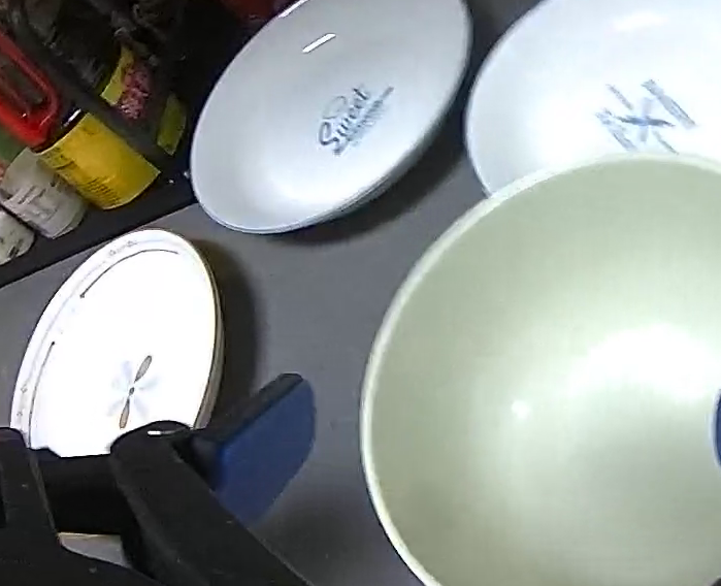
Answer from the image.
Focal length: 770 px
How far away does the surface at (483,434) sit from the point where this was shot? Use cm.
28 cm
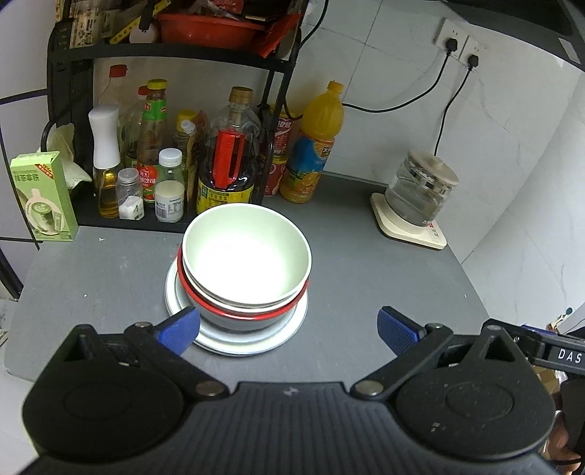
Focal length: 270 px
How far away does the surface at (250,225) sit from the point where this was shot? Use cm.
37 cm
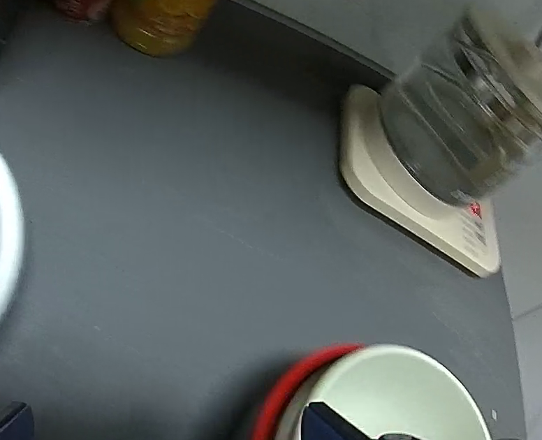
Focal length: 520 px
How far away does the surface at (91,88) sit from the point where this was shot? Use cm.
40 cm
